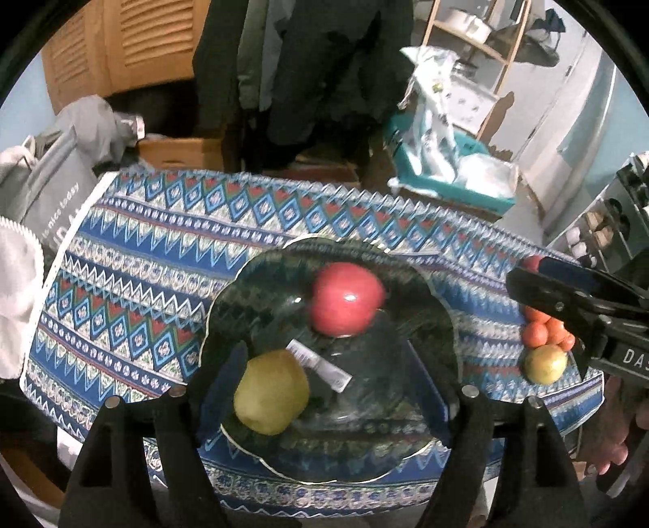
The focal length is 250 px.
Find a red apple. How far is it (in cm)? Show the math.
Pixel: (348, 294)
Opposite edges: (344, 336), (352, 264)
Span in the image = sqrt((352 - 344)**2 + (336 - 264)**2) = 72 px
Real span ~ 7.0 cm
Distance = focal length * real span / span in the image = 250 * 7.0 / 72 = 24.3 cm
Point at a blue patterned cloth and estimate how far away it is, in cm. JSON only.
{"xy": [147, 261], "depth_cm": 26.4}
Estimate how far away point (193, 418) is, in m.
0.060
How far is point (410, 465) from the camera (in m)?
0.190
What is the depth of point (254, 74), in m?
0.368
